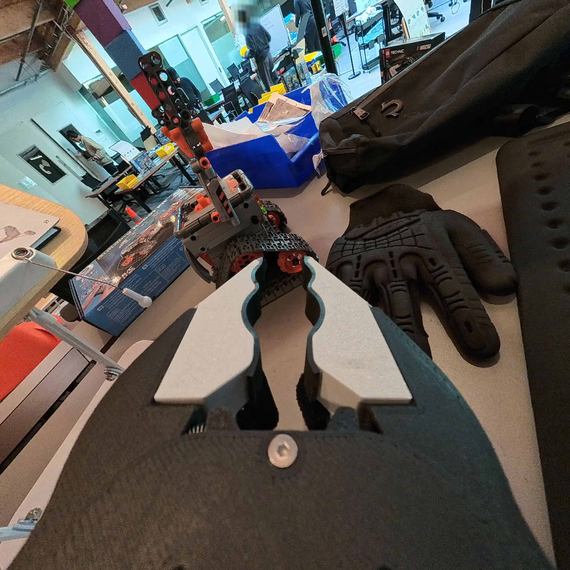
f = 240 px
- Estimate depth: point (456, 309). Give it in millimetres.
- 170 millimetres
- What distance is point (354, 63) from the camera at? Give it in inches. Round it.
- 168 inches
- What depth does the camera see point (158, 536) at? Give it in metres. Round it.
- 0.04 metres
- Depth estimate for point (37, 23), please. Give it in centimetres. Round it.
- 415 centimetres
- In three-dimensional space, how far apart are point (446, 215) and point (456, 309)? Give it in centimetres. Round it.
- 11 centimetres
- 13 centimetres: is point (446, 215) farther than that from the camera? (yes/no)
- Yes
